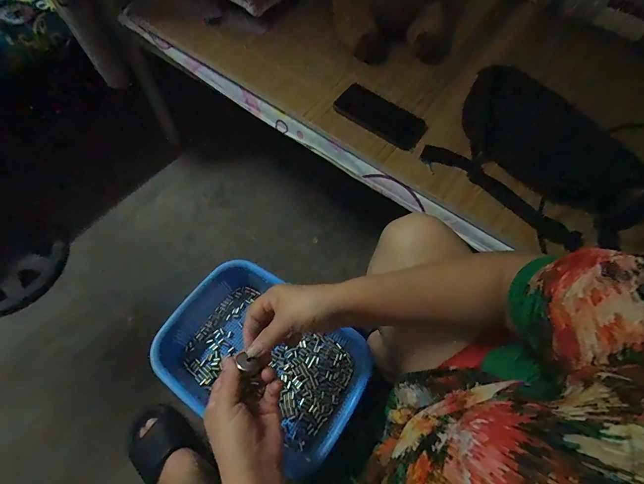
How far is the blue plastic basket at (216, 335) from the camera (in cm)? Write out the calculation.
Opposite edges: (176, 308), (347, 424)
Physical span ≈ 31.5 cm
Apparent span = √((347 - 176)² + (424 - 308)²) = 207 px
Focal length ≈ 330 px
Depth = focal length × physical span / apparent span = 330 × 31.5 / 207 = 50.2 cm
